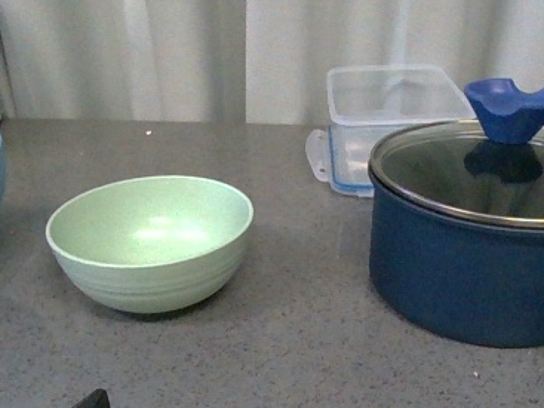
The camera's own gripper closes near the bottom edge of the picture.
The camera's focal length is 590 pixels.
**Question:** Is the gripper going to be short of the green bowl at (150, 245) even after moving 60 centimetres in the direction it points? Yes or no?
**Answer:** no

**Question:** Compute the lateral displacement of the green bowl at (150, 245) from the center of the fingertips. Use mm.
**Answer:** Looks like 118 millimetres left.

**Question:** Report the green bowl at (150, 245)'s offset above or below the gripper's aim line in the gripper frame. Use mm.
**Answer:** It's 135 millimetres down.

